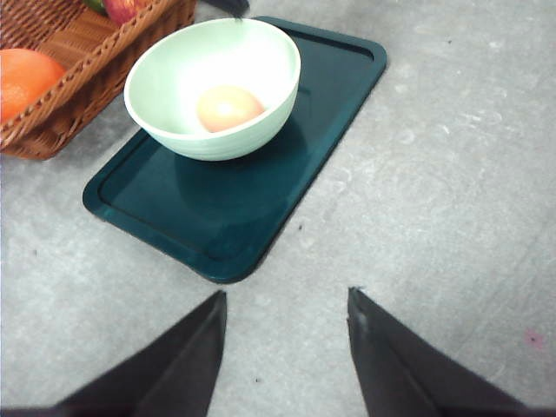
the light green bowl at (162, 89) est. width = 5.0 in
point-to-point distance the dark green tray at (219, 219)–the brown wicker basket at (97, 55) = 6.8 in
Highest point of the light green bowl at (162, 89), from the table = 2.5 in
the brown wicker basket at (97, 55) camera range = 12.8 in
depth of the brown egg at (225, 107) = 12.4 in
